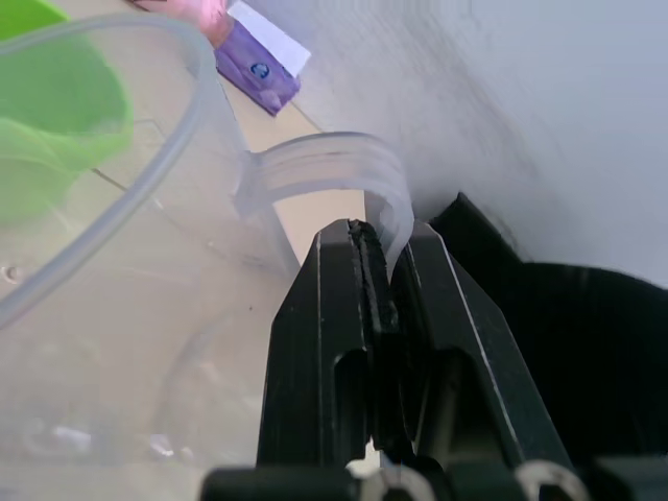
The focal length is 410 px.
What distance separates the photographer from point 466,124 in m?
0.686

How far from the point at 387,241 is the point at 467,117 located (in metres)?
0.677

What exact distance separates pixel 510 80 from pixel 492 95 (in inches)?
1.32

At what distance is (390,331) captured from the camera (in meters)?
0.060

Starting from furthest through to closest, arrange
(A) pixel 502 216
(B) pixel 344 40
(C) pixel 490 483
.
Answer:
(A) pixel 502 216 → (B) pixel 344 40 → (C) pixel 490 483

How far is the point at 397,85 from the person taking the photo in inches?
24.99

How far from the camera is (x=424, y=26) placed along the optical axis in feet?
1.880

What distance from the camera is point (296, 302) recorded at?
6.2 cm

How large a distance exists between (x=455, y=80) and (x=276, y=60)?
11.24 inches

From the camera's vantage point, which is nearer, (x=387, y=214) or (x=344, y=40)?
(x=387, y=214)

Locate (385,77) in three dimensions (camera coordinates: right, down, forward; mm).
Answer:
(76, -264, 625)

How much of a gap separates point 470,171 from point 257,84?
42.5 centimetres

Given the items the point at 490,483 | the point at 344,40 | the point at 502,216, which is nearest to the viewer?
the point at 490,483

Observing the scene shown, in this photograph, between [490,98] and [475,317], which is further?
[490,98]

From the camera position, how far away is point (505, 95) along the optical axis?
652mm

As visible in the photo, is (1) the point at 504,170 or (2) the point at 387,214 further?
(1) the point at 504,170

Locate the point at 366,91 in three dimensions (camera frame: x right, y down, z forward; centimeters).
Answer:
(4.7, -24.4, 62.9)

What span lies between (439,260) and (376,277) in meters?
0.011

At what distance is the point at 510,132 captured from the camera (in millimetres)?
697

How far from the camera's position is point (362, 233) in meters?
0.075

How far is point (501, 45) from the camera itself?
0.597 meters

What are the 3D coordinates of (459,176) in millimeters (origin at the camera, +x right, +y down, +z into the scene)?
(230, -135, 760)
